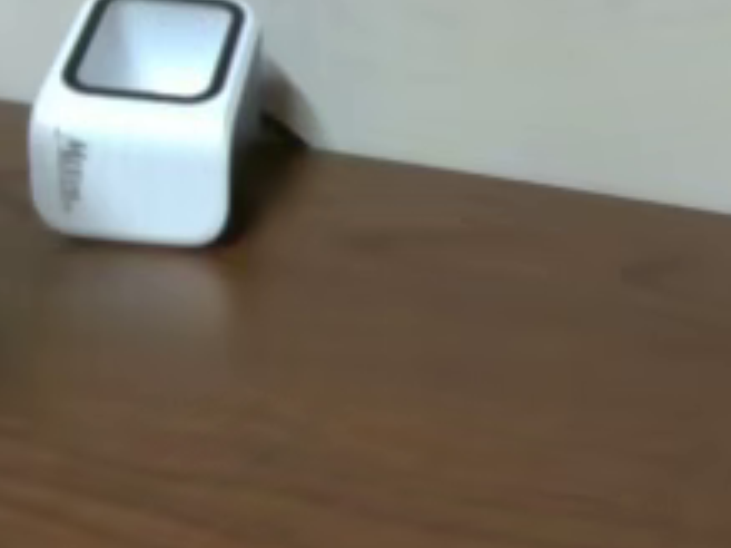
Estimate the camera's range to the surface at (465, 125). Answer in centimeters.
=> ~60.9 cm
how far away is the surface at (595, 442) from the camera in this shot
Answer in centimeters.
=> ~39.7 cm
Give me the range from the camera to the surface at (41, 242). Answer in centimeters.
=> ~52.4 cm
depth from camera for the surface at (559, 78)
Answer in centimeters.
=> ~58.3 cm
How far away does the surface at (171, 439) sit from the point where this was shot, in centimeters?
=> ~39.6 cm
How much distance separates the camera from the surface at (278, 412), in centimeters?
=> ~41.0 cm
